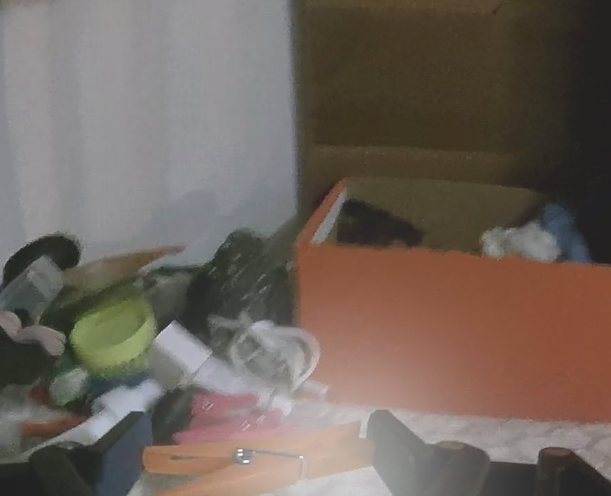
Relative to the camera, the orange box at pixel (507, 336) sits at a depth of 10 inches.
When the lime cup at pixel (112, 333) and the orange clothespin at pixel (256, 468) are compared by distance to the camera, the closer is the orange clothespin.
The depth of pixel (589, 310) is 9 inches.
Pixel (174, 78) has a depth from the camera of 18 inches.
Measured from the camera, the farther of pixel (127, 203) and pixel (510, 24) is pixel (127, 203).
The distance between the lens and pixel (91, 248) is 20 inches.
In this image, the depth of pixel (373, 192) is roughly 17 inches.
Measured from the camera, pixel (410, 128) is 17 inches away.
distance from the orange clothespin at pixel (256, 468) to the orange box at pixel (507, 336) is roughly 7 inches
